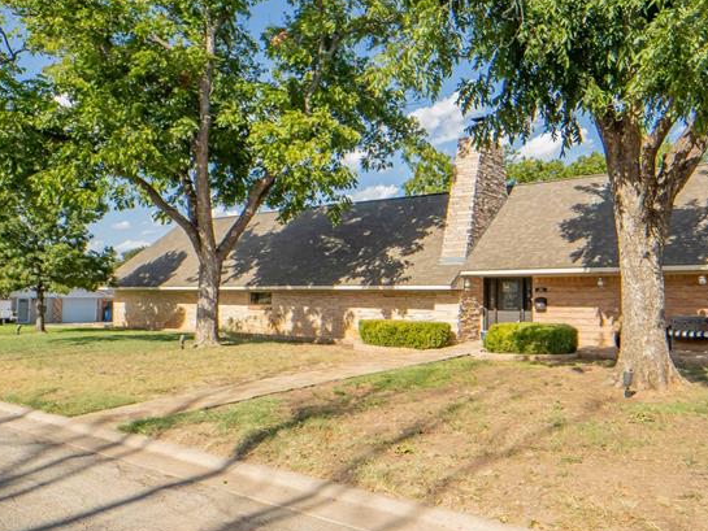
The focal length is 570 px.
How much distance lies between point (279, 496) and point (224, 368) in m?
8.36

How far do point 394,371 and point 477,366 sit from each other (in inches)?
77.2

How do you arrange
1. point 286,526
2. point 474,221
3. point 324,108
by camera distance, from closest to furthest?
point 286,526, point 324,108, point 474,221

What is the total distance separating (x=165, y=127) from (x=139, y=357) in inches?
252

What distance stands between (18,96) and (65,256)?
1146 cm

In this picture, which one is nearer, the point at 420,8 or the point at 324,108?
the point at 420,8

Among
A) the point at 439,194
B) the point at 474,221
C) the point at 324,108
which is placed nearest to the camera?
the point at 324,108

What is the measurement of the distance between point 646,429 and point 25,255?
26.6 meters

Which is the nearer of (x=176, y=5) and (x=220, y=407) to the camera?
(x=220, y=407)

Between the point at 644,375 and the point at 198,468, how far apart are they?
7188mm

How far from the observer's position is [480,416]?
8166 mm

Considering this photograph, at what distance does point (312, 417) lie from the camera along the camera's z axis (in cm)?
840

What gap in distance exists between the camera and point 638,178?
9.55 metres

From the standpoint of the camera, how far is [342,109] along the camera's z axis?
17.1 metres

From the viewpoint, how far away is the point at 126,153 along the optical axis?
14.8m

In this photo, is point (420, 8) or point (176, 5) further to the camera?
point (176, 5)

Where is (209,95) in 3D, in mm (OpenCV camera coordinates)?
(-4096, -4976, 17017)

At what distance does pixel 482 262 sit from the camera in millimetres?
18505

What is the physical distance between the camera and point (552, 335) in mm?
15107

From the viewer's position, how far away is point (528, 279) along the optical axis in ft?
60.4

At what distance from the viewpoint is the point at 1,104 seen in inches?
628

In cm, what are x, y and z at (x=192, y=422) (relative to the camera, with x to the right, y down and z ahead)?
(-219, 217, 837)

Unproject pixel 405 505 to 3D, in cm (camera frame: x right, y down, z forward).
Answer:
(49, 213, 516)
